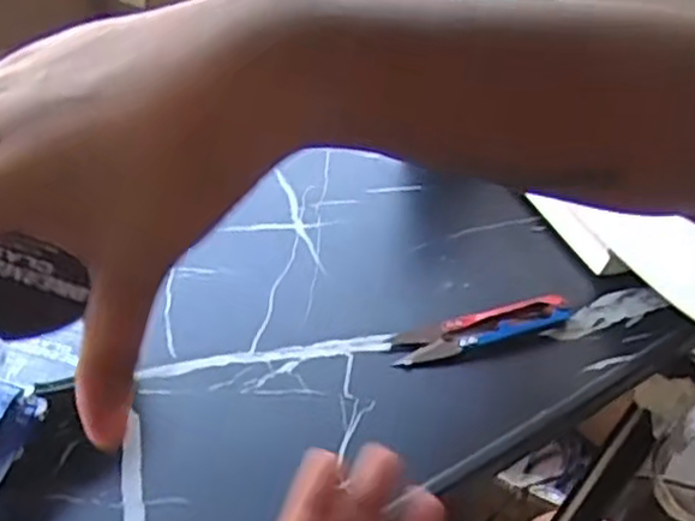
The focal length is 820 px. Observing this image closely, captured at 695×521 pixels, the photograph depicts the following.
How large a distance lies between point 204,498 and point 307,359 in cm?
9.4

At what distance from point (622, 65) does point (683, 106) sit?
0.085ft

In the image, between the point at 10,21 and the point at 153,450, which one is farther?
the point at 10,21

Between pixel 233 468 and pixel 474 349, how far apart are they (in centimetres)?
14.0

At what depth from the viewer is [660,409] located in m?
0.47

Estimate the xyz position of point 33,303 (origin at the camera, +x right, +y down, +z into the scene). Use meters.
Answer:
(-0.096, 0.013, 0.244)

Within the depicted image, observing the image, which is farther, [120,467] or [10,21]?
[10,21]

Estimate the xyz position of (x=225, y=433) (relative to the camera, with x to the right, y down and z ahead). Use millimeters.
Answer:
(-57, 81, 378)

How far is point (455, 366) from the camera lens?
0.42 meters

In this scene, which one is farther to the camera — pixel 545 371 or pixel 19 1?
pixel 19 1

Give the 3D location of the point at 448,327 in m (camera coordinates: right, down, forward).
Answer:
(0.053, 0.035, 0.433)

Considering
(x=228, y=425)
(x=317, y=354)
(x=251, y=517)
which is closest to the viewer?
(x=251, y=517)

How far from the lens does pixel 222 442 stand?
0.37 metres

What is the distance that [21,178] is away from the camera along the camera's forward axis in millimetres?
215

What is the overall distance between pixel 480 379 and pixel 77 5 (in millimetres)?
559

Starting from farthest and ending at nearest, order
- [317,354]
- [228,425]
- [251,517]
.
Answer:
[317,354] → [228,425] → [251,517]

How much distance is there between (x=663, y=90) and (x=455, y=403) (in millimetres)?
183

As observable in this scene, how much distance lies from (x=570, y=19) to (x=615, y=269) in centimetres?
22.4

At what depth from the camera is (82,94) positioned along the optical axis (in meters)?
0.22

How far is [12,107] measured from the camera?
21.9 cm

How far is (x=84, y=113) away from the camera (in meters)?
0.21

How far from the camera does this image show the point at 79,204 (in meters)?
0.22

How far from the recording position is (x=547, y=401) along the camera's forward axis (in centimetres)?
40.6
